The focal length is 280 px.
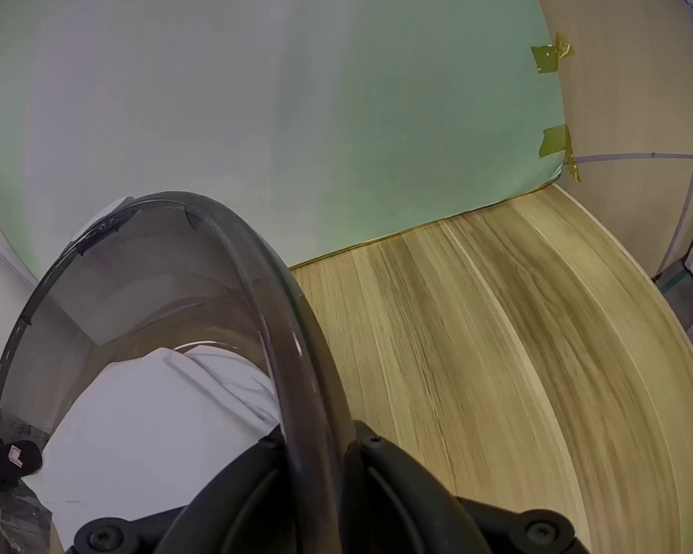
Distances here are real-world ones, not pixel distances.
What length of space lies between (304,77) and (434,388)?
0.413 metres

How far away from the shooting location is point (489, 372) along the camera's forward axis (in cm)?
27.6

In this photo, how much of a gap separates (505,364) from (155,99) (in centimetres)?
56.1

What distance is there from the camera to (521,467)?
195 millimetres

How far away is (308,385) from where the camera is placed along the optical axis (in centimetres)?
7.8

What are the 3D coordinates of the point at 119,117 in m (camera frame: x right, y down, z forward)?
(-0.322, -0.248, 0.276)

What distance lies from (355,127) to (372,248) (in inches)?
7.69

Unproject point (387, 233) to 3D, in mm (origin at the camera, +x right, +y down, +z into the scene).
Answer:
(70, -75, 472)

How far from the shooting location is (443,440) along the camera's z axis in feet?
0.788

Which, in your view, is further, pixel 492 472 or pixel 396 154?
pixel 396 154

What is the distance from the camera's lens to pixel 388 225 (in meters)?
0.463

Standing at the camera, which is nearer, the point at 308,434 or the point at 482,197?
the point at 308,434

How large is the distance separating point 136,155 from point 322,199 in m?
0.300

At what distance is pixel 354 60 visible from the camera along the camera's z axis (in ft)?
0.998

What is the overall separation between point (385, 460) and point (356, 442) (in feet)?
0.039

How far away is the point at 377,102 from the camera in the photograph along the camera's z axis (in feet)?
1.127

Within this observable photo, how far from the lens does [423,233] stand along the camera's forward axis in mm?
457

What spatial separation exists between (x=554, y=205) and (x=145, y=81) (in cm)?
68.7

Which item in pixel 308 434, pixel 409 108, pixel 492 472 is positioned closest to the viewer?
pixel 308 434

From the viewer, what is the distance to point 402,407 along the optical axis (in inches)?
10.90

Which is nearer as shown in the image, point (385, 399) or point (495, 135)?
point (385, 399)

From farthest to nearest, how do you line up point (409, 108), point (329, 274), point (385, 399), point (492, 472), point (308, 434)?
point (329, 274), point (409, 108), point (385, 399), point (492, 472), point (308, 434)

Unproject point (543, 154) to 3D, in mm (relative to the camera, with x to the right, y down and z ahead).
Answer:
(366, -230, 408)
